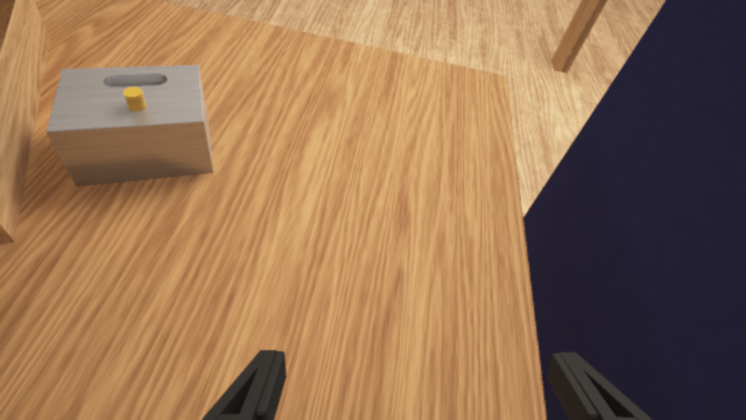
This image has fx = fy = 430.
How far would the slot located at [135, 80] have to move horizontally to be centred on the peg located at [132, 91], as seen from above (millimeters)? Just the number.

38

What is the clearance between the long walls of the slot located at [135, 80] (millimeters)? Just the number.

18

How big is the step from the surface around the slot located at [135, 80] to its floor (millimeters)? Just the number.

8

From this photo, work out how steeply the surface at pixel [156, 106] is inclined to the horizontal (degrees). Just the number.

0

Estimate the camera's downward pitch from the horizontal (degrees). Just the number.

49

